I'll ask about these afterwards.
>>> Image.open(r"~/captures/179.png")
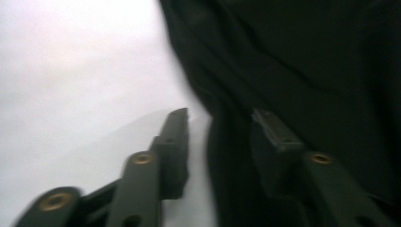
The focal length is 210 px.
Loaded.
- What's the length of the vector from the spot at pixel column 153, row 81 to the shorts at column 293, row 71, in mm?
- 91 mm.
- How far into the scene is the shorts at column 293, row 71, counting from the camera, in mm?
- 136 mm.
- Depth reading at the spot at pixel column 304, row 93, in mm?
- 128 mm.
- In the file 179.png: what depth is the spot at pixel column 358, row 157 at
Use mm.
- 113 mm.
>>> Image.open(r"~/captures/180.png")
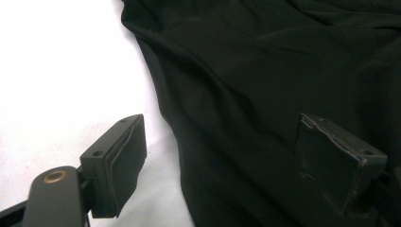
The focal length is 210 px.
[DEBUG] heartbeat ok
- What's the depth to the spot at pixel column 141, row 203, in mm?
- 109 mm.
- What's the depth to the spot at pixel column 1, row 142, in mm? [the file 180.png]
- 110 mm.
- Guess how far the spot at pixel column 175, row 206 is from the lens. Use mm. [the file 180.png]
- 111 mm.
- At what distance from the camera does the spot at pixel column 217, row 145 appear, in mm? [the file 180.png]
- 129 mm.
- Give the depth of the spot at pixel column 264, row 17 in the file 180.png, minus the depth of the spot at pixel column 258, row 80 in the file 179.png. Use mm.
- 77 mm.
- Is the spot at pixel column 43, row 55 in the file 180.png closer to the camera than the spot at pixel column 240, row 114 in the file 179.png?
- No.
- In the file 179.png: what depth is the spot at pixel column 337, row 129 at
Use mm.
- 121 mm.
